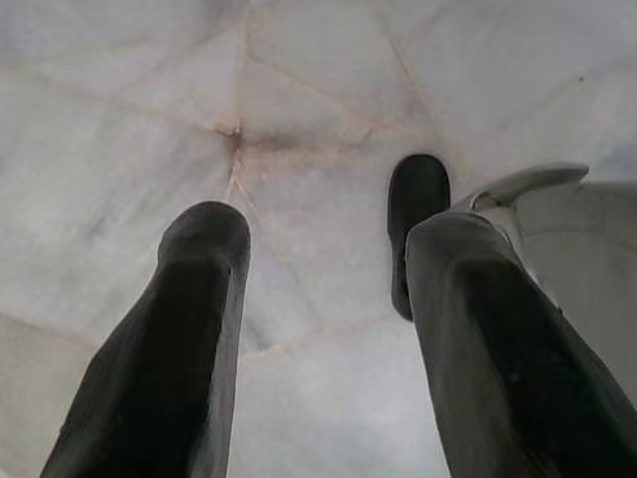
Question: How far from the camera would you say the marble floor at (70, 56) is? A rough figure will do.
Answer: 0.61 metres

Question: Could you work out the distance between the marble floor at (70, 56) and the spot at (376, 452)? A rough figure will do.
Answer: 0.61 metres

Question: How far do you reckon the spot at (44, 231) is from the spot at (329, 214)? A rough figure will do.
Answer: 0.37 metres

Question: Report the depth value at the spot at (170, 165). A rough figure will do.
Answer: 0.62 metres

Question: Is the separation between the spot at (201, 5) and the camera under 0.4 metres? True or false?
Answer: false

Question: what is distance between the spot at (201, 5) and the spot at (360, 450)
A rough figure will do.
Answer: 0.57 metres

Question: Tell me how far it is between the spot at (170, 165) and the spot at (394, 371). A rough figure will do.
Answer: 0.36 metres

